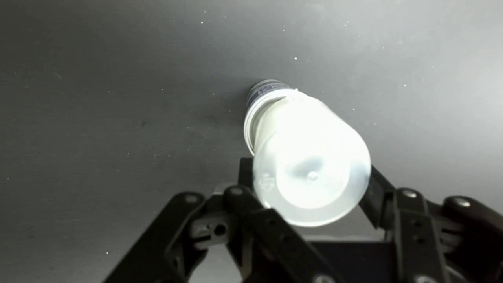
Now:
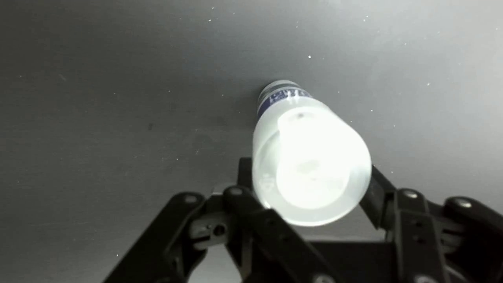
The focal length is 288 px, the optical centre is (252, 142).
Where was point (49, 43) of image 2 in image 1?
[45, 42]
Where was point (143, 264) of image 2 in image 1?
on the gripper
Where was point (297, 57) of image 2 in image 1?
[284, 58]
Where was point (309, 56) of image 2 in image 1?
[295, 58]
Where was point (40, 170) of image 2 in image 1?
[32, 167]
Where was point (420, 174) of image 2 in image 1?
[399, 170]
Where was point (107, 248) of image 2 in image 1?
[97, 246]
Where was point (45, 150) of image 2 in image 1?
[38, 147]
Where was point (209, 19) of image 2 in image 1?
[201, 22]
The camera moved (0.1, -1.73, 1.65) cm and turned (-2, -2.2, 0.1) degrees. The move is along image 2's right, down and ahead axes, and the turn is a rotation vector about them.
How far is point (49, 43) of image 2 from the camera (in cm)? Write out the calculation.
Match in image 1: (45, 42)
Lens distortion: small
Corrected for the turn = (45, 42) rotated by (2, 2.2, -0.1) degrees = (59, 34)
Shift in x = 59 − 49 = 10 px
Pixels from centre = 59 − 252 = -193 px
Depth = (focal length × move right − pixels from centre × move ahead) ÷ shift = (288 × 0.1 − (-193) × 1.65) ÷ 10 = (28.8 − (-318.45)) ÷ 10 = 347.25 ÷ 10 = 34.7 cm
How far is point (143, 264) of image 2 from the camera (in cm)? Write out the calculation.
Match in image 1: it moves with the camera, so can't triangulate
Depth ≈ 8.2 cm
